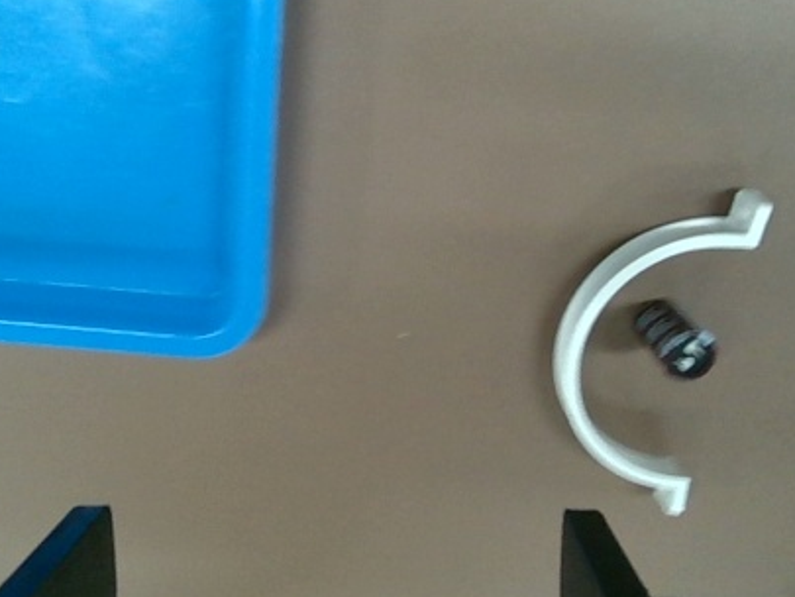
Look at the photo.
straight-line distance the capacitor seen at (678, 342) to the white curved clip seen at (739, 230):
7.0 cm
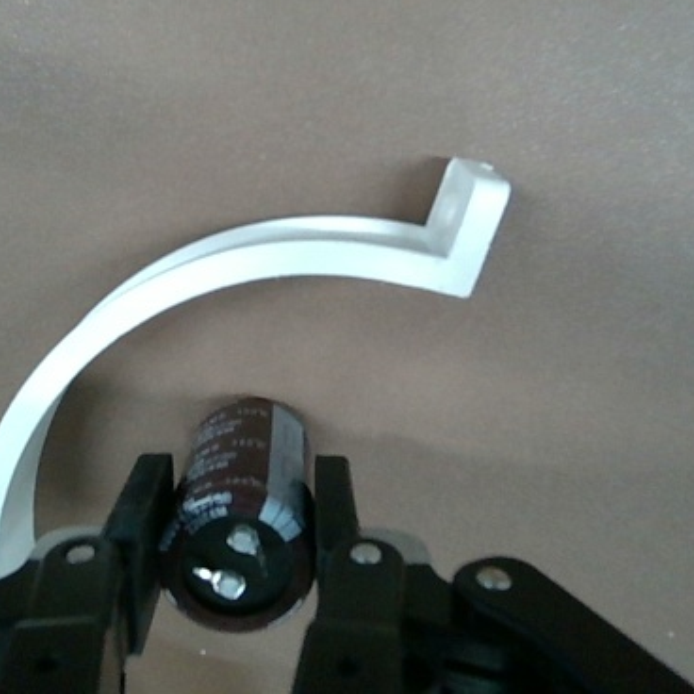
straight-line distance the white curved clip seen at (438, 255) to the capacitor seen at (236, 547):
6.7 cm
